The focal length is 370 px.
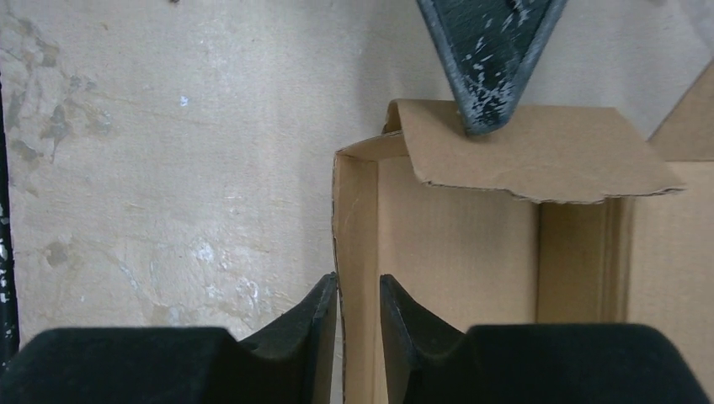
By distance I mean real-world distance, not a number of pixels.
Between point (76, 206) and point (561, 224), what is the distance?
250 mm

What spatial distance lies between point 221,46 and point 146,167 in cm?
7.6

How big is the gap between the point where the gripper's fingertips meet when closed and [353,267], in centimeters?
2.2

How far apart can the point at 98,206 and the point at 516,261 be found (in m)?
0.23

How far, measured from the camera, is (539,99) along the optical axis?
19.5cm

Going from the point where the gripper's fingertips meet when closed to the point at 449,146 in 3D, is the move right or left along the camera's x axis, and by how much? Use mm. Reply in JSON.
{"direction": "right", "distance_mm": 30}

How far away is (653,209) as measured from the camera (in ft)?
0.42

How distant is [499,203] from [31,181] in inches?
9.89

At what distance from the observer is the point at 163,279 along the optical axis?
0.20 meters

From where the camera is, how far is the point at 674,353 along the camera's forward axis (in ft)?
0.11

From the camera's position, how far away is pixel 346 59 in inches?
7.61

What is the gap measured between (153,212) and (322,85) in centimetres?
11.3

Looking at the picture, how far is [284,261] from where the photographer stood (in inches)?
7.75

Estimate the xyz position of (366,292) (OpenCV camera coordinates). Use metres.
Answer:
(0.001, 0.043, 0.185)

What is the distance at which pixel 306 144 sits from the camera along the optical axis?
0.639ft

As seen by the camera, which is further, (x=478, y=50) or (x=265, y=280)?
(x=265, y=280)

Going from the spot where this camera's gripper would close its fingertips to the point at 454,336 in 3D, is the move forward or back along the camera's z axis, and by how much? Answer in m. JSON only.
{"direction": "back", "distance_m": 0.067}

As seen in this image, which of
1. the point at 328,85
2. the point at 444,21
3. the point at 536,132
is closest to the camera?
the point at 444,21

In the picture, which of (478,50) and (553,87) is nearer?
(478,50)

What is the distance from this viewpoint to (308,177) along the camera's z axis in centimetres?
19.5

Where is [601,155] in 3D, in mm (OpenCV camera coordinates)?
(80, -17, 122)

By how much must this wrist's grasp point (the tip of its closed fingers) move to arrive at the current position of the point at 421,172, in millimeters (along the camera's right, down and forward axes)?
(19, -36, -40)

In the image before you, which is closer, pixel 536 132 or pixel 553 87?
pixel 536 132

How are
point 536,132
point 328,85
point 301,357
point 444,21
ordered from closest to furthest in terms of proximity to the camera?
point 301,357 → point 444,21 → point 536,132 → point 328,85

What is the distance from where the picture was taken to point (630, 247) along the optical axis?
0.13m

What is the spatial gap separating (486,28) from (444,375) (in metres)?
0.09

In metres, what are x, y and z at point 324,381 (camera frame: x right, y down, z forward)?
(-0.010, 0.045, 0.094)
